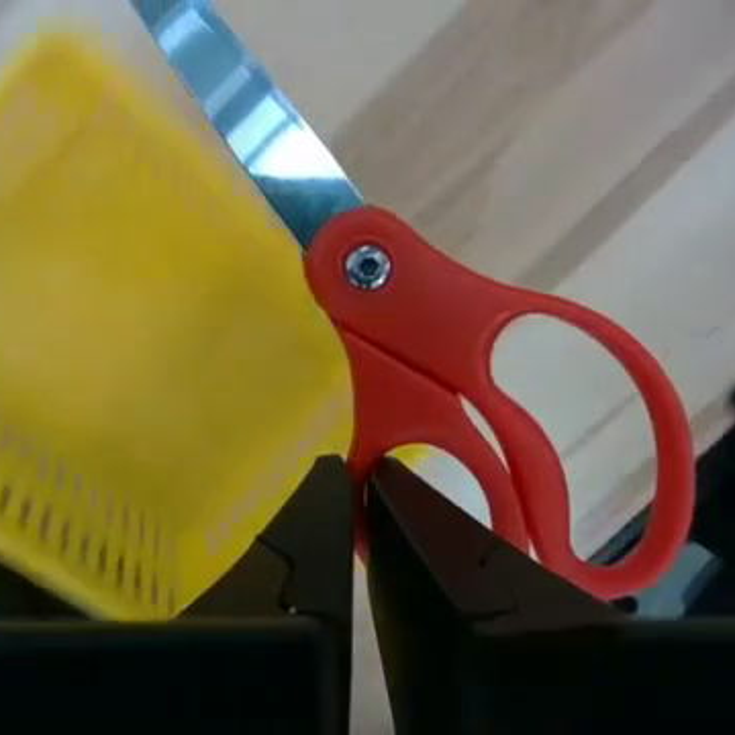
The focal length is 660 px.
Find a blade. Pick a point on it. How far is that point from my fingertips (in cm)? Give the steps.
Where the fingertips would meet: at (363, 490), depth ≈ 11.0 cm
Blade: at (295, 172), depth ≈ 9.9 cm
Ahead = object depth − fingertip depth = 9.9 − 11.0 = -1.1 cm
Right of the fingertips ≈ -1.1 cm
Down from the fingertips ≈ -4.9 cm
Total distance = √(ahead² + right² + down²) = √((-1.1)² + (-1.1)² + (-4.9)²) = 5.1 cm
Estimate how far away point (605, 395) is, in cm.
28.9
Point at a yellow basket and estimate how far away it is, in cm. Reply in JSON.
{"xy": [50, 354], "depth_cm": 21.5}
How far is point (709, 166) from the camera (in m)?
0.265
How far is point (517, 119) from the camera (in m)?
0.238
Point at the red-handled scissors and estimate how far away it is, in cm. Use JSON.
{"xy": [417, 313], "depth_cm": 10.1}
